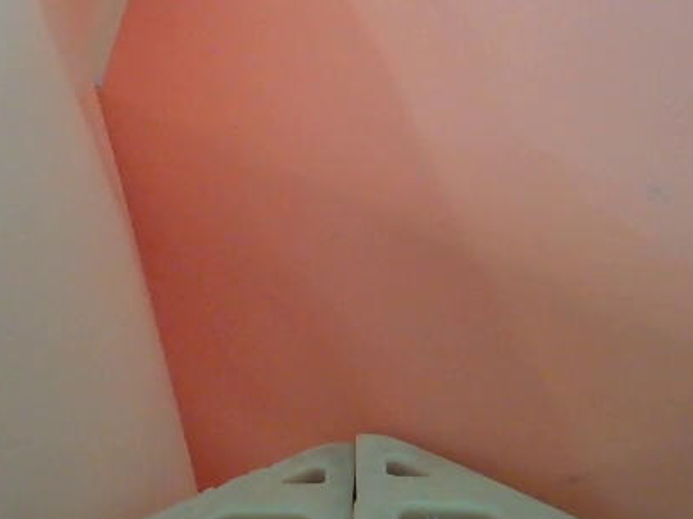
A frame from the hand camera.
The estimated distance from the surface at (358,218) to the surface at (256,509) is 0.04 m.
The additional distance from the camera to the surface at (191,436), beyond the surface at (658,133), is 0.05 m.
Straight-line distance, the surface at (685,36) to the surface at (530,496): 0.05 m.
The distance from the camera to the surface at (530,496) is 0.08 m.
